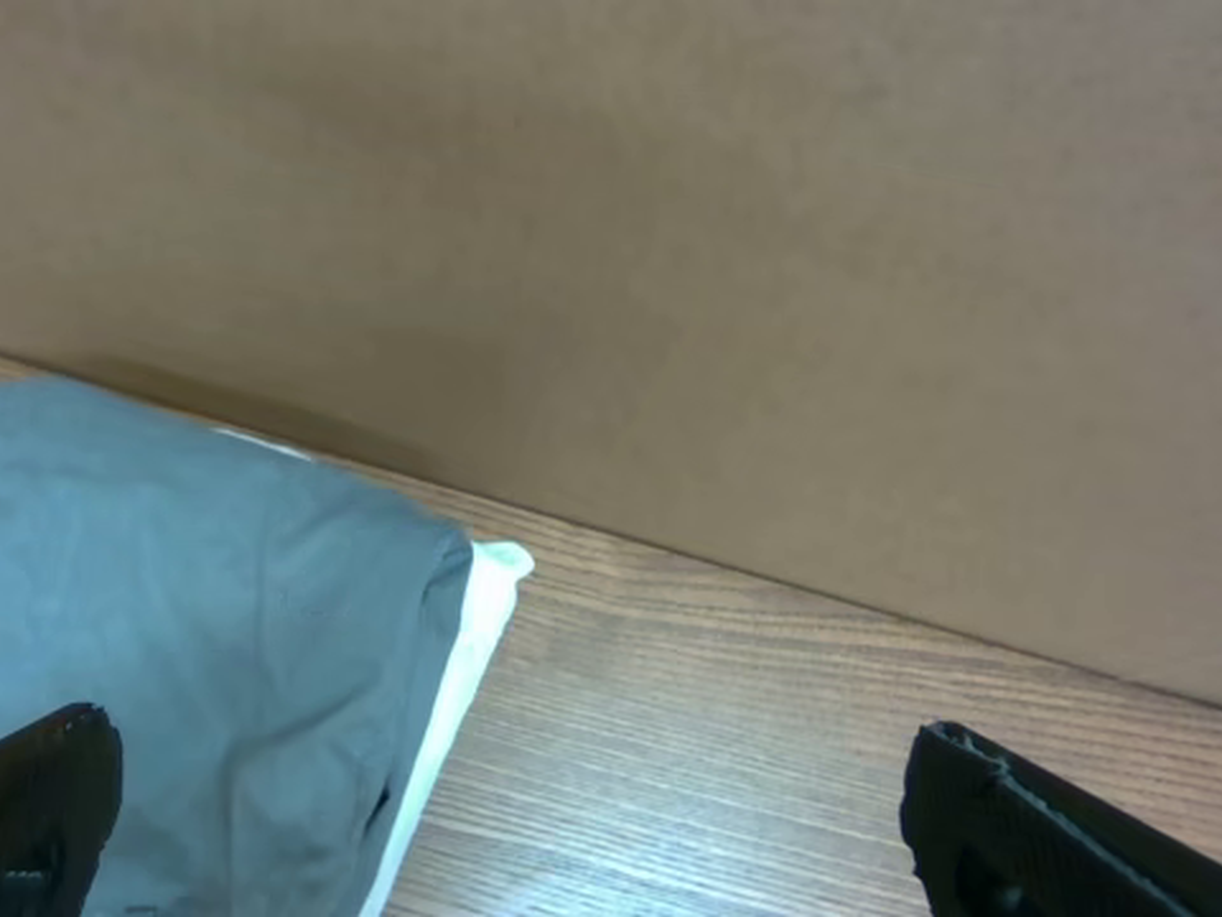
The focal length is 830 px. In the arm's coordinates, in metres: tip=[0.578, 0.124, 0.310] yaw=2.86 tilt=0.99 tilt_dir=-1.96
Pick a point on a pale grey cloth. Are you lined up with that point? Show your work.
Pale grey cloth: at (59, 548)
Spot straight below the gripper: (398, 884)
Gap right in the picture ≈ -0.139 m
Gap up in the picture ≈ 0.107 m
Picture right, in the arm's axes = (cos(yaw), sin(yaw)) = (cos(2.86), sin(2.86)) = (-0.961, 0.278)
Picture up, in the arm's axes = (-sin(yaw), cos(yaw)) = (-0.278, -0.961)
Move = gap right · picture right + gap up · picture up = -0.139 · (-0.961, 0.278) + 0.107 · (-0.278, -0.961) = (0.104, -0.141) m
Target = tip + move = (0.578, 0.124) + (0.104, -0.141) = (0.682, -0.017) m
Distance to move = √(0.104² + (-0.141)²) = 0.175 m
Lined up (within 0.02 m)? 0.175 ≥ 0.02, so no
